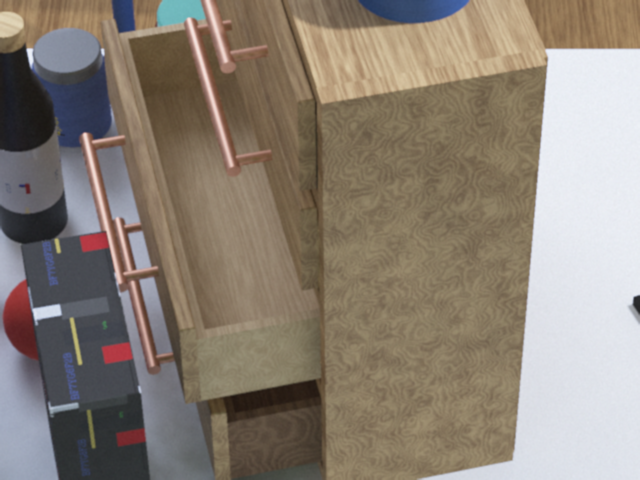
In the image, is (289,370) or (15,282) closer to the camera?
(289,370)

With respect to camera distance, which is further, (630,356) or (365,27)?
(630,356)

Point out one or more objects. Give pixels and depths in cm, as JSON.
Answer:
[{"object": "jar", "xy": [74, 83], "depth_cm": 204.4}]

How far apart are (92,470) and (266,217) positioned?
29.4 centimetres

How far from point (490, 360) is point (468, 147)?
0.238 m

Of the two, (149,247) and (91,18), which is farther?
(91,18)

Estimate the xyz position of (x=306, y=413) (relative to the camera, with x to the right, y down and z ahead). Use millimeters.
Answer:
(-10, 134, 1801)

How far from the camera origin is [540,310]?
6.472 ft

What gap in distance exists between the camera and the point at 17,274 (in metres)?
2.005

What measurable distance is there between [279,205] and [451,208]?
15.7cm

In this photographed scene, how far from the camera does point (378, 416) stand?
1.783m

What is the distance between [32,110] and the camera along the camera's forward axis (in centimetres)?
192.2

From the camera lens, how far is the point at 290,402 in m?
1.799

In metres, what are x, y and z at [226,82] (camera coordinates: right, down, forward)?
(-0.079, -0.134, 1.984)

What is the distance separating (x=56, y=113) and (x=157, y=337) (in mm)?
244

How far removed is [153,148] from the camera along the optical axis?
72.30 inches

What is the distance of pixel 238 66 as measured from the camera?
1.816 metres

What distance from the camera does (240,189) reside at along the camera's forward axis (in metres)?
1.901
